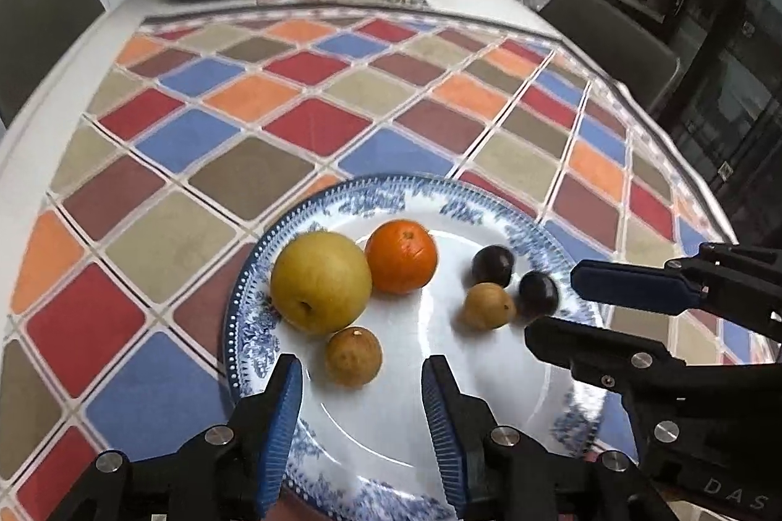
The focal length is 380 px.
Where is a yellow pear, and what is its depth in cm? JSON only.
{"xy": [319, 280], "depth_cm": 16.4}
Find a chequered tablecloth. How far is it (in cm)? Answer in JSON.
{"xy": [255, 157], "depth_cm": 26.2}
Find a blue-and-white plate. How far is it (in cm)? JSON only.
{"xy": [488, 204], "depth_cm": 24.7}
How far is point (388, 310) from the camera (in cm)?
20.6
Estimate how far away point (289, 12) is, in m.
0.435
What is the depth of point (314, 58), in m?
0.357
